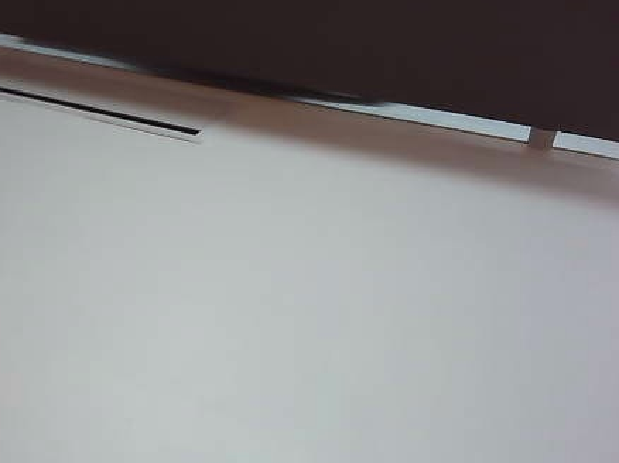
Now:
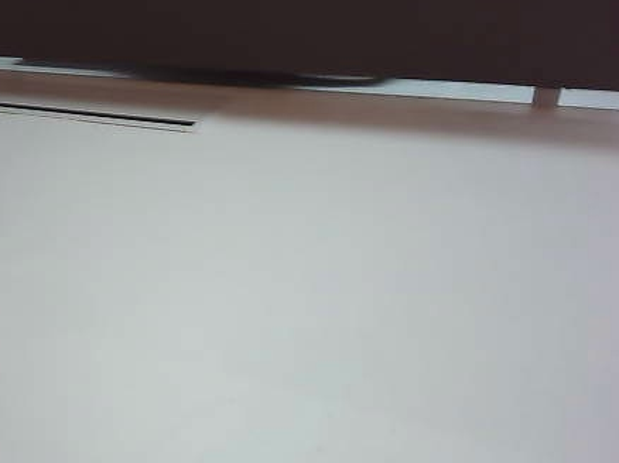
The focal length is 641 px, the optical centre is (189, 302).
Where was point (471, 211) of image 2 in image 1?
[460, 258]
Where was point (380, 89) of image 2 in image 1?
[382, 111]
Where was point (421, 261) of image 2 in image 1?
[410, 309]
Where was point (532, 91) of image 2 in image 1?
[528, 130]
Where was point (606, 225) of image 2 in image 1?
[586, 285]
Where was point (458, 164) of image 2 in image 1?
[452, 204]
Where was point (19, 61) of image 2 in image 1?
[25, 40]
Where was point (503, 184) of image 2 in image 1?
[494, 230]
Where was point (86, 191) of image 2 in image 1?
[90, 199]
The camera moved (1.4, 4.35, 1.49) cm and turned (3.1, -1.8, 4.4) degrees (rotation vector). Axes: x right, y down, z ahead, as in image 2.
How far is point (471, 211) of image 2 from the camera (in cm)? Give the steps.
Match in image 1: (460, 258)
Lens distortion: small
With the camera's turn undone = (460, 258) rotated by (-3.1, 1.8, -4.4) degrees = (480, 271)
Parallax in y = 271 - 211 = 60 px
Pixels from centre = 271 - 302 = -31 px
Depth = (focal length * move down - pixels from centre * move ahead) / parallax = (641 * 4.35 - (-31) * 1.49) / 60 = (2788.35 - (-46.19)) / 60 = 2834.54 / 60 = 47.2 cm
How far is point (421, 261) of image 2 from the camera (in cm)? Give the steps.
Match in image 1: (410, 309)
Lens distortion: small
With the camera's turn undone = (410, 309) rotated by (-3.1, 1.8, -4.4) degrees = (434, 326)
Parallax in y = 326 - 261 = 65 px
Pixels from centre = 326 - 302 = 24 px
Depth = (focal length * move down - pixels from centre * move ahead) / parallax = (641 * 4.35 - 24 * 1.49) / 65 = (2788.35 - 35.76) / 65 = 2752.59 / 65 = 42.3 cm
